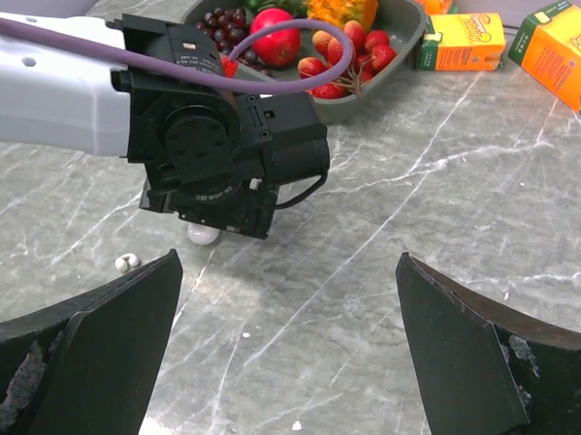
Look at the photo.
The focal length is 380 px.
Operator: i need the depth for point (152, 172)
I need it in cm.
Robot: 27.8
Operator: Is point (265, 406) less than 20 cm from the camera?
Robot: Nope
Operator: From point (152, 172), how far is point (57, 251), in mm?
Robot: 323
